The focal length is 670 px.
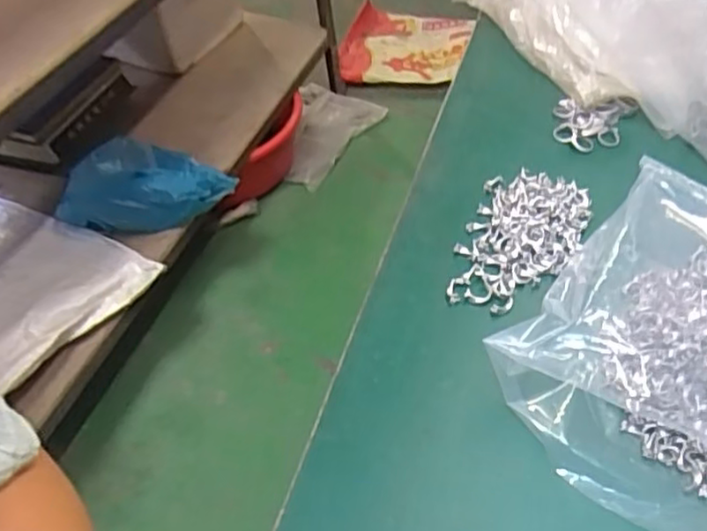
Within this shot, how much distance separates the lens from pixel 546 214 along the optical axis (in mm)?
527

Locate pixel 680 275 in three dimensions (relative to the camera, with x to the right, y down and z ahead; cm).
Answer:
(24.8, 0.6, 47.5)

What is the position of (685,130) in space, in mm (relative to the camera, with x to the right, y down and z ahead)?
(308, -127, 587)

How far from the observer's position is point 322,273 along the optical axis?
1434 millimetres

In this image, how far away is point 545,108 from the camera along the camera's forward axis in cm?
63.4

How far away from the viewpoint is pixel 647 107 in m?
0.609

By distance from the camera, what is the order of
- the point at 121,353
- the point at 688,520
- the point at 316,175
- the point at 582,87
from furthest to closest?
the point at 316,175 > the point at 121,353 > the point at 582,87 > the point at 688,520

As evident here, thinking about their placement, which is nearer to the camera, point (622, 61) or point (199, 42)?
point (622, 61)

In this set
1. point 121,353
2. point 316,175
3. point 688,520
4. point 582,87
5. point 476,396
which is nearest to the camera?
point 688,520

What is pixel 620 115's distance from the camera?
61.5cm

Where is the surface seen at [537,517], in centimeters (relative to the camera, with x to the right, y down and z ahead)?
(10.6, 14.6, 36.5)

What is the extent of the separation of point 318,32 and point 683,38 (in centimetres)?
130.3

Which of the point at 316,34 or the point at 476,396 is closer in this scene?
the point at 476,396

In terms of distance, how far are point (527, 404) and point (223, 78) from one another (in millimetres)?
1444

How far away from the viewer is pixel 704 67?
0.597 m

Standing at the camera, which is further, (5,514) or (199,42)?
(199,42)

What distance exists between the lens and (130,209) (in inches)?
50.67

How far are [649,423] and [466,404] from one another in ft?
0.384

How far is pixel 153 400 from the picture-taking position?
1.340 metres

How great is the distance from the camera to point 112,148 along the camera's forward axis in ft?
4.309

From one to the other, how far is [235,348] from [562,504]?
1.070 meters

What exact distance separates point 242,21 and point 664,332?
1624mm

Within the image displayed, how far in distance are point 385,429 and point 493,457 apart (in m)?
0.069
